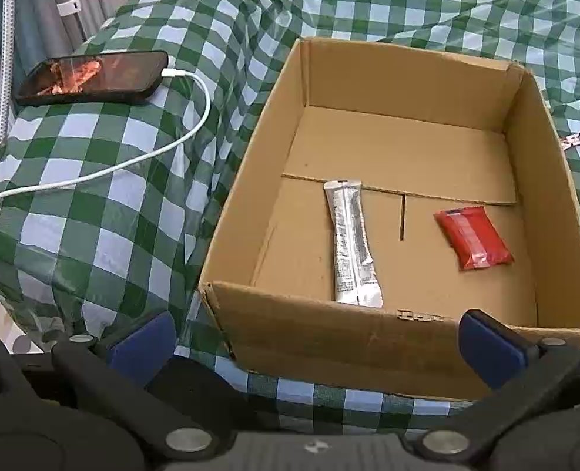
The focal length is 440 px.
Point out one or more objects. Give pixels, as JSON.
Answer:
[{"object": "white charging cable", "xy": [85, 179]}]

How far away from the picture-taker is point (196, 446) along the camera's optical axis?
61 mm

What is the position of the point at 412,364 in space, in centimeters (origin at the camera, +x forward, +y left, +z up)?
(31.1, -9.0, -9.8)

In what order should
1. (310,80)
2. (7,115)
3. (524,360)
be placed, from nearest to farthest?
(524,360) → (310,80) → (7,115)

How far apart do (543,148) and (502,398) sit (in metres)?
0.400

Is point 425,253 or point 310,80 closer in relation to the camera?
point 425,253

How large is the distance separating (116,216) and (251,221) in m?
0.120

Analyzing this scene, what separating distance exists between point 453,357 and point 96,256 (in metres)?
0.274

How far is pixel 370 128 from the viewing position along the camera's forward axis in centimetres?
52.6

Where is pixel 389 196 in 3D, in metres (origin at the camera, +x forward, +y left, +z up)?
(0.461, -0.107, 0.042)

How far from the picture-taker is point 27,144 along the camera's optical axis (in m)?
0.338

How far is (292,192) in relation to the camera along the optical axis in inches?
18.42

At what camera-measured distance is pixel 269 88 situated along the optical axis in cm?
63.8

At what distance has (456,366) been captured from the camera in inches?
11.79

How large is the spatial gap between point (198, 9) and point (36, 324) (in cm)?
42.9

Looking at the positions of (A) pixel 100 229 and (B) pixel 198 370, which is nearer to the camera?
(A) pixel 100 229

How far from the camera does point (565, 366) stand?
0.078 meters

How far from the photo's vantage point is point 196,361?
1.312ft
